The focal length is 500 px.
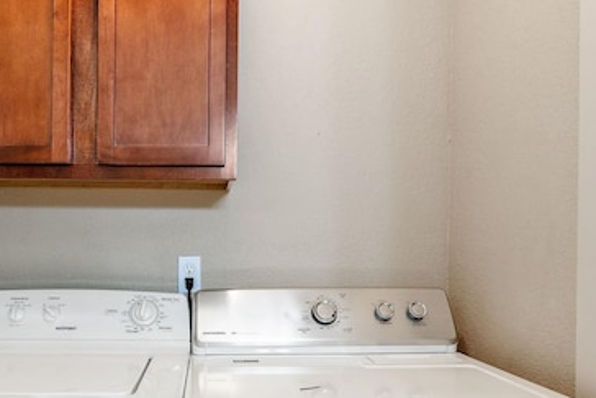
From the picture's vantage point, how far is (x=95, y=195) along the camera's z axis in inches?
61.6

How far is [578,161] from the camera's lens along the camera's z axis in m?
1.16

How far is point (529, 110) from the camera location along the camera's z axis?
1.35 meters

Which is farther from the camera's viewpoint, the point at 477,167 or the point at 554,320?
the point at 477,167

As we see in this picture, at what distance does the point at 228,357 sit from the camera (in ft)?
4.36

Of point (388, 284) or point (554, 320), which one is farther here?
point (388, 284)

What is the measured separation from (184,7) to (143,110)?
0.93 feet

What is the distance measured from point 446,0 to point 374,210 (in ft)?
2.37

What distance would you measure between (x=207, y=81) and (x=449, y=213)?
0.93 meters

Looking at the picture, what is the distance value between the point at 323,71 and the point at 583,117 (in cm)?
79

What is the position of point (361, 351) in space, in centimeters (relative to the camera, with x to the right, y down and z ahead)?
(17, 44, 144)

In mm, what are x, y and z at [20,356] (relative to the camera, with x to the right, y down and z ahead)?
(-724, 409, 1172)

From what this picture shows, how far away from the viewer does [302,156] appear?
1.69 m

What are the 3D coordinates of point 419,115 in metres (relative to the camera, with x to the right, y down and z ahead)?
(0.38, -0.27, 1.77)

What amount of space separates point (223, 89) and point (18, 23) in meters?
0.55

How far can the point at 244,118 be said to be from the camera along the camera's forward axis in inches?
65.7

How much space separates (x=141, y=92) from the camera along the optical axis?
4.19ft

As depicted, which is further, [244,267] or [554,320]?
[244,267]

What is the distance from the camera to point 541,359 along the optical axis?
1.24 m

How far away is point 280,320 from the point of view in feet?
4.72

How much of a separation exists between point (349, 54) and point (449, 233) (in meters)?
0.67
